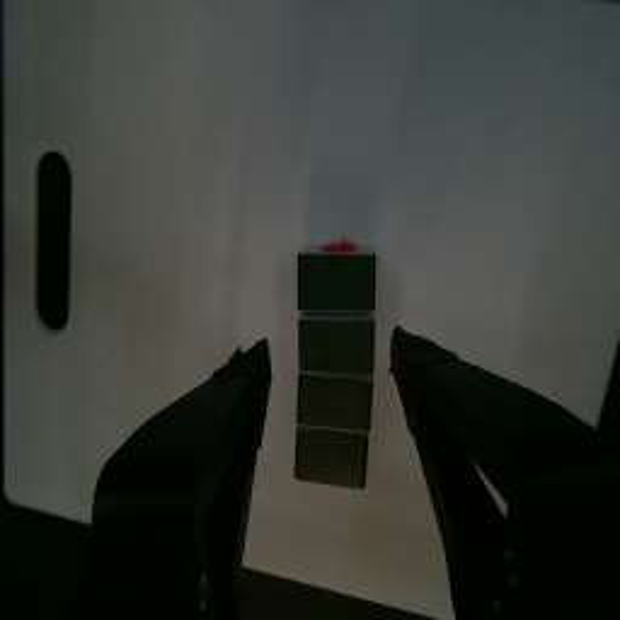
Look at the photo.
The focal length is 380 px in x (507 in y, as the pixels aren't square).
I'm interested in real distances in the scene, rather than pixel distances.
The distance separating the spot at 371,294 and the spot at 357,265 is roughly 0.012 meters.
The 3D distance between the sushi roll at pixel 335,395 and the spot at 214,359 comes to 0.086 meters.
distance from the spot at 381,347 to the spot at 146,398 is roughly 0.148 meters
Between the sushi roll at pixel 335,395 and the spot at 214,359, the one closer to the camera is the sushi roll at pixel 335,395.
